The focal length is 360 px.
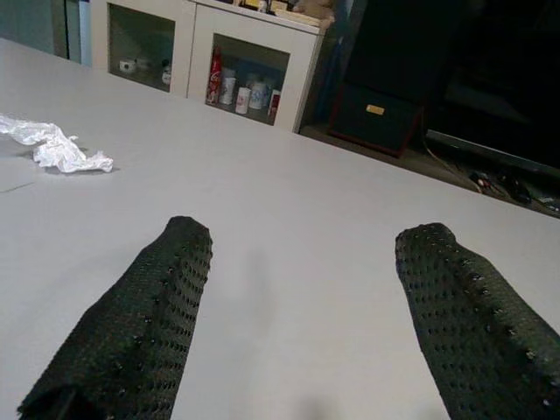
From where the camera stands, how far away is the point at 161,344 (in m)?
0.065

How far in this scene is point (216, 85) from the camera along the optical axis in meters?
1.105

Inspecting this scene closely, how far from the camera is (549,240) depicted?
475 mm

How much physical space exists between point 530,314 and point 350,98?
1.019m

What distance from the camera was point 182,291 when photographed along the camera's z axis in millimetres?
77

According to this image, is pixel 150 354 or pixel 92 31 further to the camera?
pixel 92 31

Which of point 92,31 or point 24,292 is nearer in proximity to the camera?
point 24,292

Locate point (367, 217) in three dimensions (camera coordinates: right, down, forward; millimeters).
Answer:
(98, 12, 402)

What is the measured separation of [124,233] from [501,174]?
116.4cm

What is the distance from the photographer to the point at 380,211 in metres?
0.425

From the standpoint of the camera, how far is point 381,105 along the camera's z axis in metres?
0.994

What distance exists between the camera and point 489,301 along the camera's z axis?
0.214 feet

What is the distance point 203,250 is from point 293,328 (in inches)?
6.02

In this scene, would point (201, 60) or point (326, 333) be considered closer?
point (326, 333)

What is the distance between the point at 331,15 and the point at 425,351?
1.276 m

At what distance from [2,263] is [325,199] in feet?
0.996

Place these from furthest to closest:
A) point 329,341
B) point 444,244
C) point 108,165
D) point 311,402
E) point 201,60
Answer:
point 201,60
point 108,165
point 329,341
point 311,402
point 444,244

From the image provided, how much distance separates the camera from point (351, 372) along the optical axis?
0.210 m

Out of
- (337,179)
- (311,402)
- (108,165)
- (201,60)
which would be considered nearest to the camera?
(311,402)

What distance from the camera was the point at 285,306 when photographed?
24.6cm

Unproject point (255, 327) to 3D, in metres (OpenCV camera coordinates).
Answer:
(-0.016, 0.076, 0.223)

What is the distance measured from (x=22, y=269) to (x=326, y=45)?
104.3 centimetres

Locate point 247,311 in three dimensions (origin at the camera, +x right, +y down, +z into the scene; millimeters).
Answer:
(-22, 69, 234)
